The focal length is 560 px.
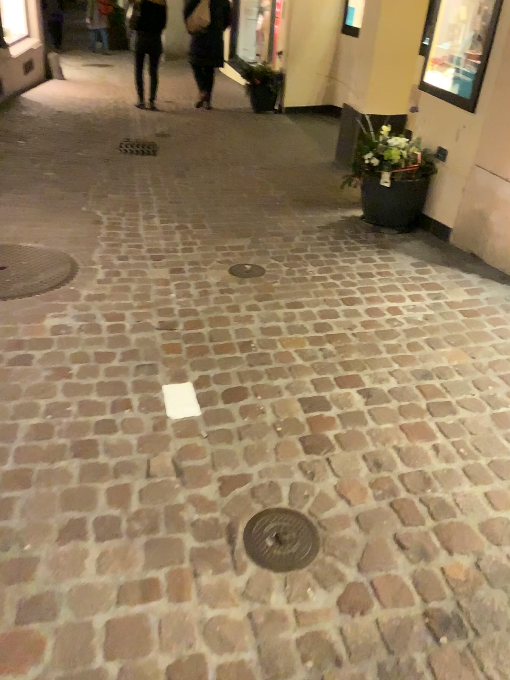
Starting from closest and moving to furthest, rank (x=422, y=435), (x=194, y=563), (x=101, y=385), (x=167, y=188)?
(x=194, y=563) < (x=422, y=435) < (x=101, y=385) < (x=167, y=188)

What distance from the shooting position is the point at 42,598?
133 centimetres

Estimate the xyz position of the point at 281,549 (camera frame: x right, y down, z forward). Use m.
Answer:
(0.07, 0.57, 1.49)

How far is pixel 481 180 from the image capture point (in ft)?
10.6

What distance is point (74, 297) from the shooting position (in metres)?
2.71

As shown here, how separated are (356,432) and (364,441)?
0.05 meters

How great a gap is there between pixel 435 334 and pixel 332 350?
1.67 ft

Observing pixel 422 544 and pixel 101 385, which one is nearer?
pixel 422 544

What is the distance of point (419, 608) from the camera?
1.34 m

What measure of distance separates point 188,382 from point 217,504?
62cm

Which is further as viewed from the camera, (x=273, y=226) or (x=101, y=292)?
(x=273, y=226)

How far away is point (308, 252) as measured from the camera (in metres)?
3.38

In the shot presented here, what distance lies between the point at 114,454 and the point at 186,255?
1735mm

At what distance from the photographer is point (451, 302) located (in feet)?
9.22

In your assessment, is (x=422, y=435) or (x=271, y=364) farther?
(x=271, y=364)

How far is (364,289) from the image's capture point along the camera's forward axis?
2.93m

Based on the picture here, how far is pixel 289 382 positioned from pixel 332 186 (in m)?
3.04

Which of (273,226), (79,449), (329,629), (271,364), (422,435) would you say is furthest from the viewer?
(273,226)

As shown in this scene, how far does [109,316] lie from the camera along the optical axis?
2562 millimetres

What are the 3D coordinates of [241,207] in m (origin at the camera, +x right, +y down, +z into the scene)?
(-0.09, -0.92, 4.14)

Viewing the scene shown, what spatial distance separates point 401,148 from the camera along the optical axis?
3594mm

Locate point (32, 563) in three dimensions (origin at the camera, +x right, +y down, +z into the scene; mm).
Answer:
(-556, 577, 1408)

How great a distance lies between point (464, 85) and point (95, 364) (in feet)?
8.66
